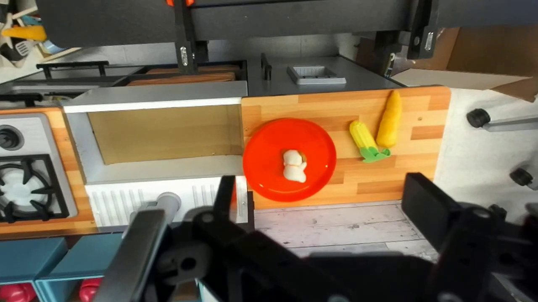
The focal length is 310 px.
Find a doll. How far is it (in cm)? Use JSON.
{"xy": [294, 165], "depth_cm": 58.6}
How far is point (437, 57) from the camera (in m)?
1.071
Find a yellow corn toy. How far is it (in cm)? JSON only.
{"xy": [362, 136], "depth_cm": 57.4}
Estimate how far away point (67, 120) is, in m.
0.608
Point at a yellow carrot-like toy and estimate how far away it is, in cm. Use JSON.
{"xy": [391, 119], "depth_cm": 56.6}
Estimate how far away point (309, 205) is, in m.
0.667
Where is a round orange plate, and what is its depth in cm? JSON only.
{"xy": [263, 184], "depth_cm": 64.0}
